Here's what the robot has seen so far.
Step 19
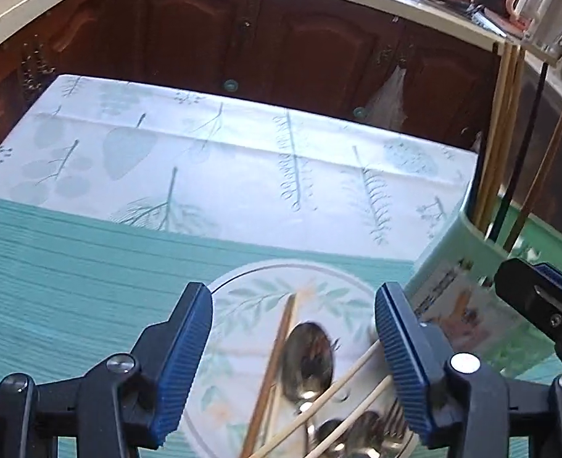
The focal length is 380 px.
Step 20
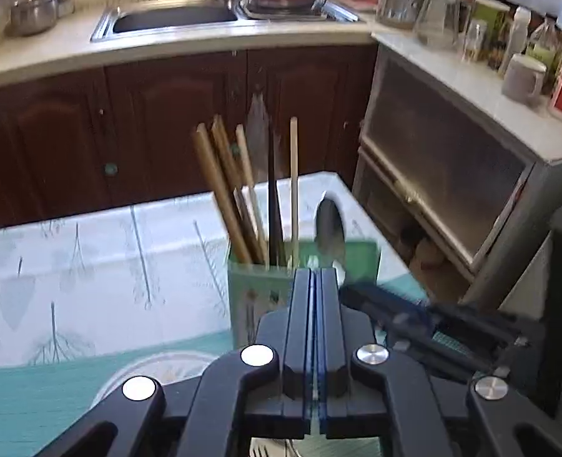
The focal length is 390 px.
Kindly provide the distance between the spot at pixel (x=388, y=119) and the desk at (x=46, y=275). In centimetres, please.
94.0 cm.
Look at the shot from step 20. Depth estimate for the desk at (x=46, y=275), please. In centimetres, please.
48.3 cm.
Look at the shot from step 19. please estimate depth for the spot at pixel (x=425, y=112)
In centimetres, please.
96.8 cm.
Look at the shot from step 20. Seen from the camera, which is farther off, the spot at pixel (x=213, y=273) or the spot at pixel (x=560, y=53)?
The spot at pixel (x=560, y=53).
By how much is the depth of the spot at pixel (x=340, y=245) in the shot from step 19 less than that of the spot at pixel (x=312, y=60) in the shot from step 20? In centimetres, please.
59.5 cm.
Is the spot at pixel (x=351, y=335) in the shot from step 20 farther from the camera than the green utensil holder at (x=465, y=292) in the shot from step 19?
No.
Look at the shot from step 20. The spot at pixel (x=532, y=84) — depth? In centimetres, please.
69.7 cm.
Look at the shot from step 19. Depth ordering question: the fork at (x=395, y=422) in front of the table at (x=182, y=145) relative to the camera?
Yes.
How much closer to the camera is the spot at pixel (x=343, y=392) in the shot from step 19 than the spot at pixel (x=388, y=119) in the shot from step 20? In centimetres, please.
76.2 cm.
